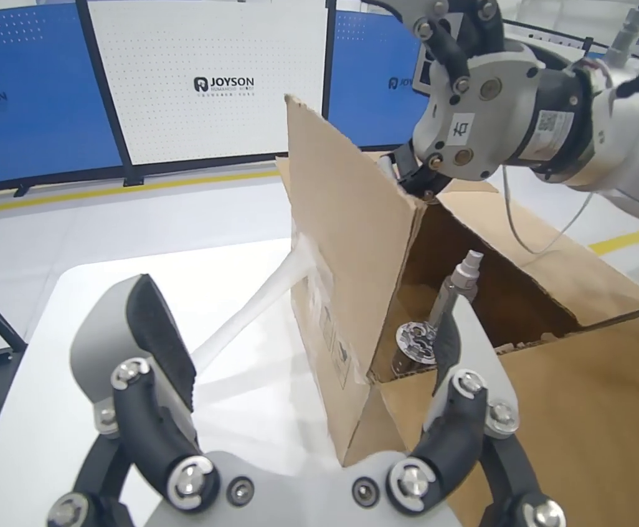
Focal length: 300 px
At what distance from the camera does the spot at pixel (406, 92) appear? Tell me briefly.
Depth: 254.7 cm.

What is the distance between the spot at pixel (406, 92) and the spot at pixel (78, 460), measured point to point? Tell me briefly.
About 295.3 cm apart.

What is the depth value of the spot at pixel (58, 114)? Tell me briefly.
The spot at pixel (58, 114) sits about 173.2 cm away.

What's the distance to the spot at pixel (300, 436) from the camera position? Tell me briefly.
Around 30.3 cm.

I'd like the distance from the camera to the spot at pixel (78, 460). Tell me briefly.
I'd say 26.0 cm.

What's the depth of the spot at pixel (352, 327) in this frame? Tell me briefly.
19.9 cm.

